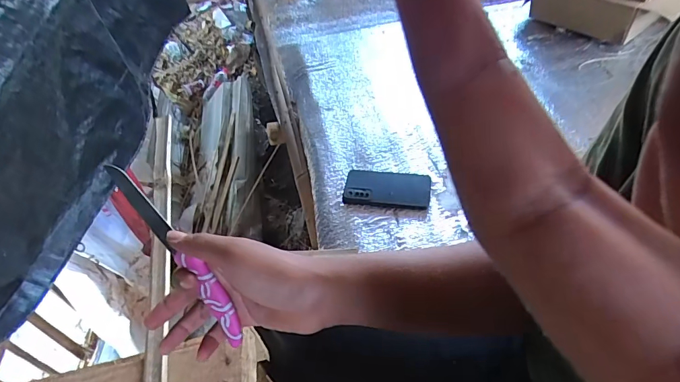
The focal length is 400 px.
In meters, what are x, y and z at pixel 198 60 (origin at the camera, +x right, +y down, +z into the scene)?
(-0.806, -0.745, 2.270)

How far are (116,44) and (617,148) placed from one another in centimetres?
110.6

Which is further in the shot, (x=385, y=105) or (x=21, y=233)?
(x=385, y=105)

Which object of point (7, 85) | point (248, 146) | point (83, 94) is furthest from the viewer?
point (248, 146)

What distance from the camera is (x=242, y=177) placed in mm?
1430

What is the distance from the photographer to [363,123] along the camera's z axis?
2.859 feet

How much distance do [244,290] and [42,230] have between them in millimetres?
708

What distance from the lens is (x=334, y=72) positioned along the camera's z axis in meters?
1.016

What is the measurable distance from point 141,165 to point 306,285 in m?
1.290

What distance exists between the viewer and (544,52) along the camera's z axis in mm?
1029

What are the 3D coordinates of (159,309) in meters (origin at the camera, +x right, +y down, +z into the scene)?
(-0.158, 0.104, 0.349)

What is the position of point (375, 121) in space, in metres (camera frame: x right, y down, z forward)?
(0.077, -0.152, 0.869)

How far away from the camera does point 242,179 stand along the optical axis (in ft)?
4.670

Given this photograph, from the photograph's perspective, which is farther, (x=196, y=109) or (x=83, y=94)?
(x=196, y=109)

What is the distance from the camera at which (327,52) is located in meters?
1.094

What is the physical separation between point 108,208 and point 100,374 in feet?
2.080

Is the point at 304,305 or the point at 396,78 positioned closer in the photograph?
the point at 304,305

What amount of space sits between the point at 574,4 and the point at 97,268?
1.284 metres

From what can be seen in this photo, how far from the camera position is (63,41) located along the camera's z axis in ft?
2.574

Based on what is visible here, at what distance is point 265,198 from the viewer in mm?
1475

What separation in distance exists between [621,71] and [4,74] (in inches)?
48.68

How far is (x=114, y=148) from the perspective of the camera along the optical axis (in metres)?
0.955

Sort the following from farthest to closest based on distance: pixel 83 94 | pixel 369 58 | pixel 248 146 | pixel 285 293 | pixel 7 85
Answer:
1. pixel 248 146
2. pixel 369 58
3. pixel 83 94
4. pixel 7 85
5. pixel 285 293
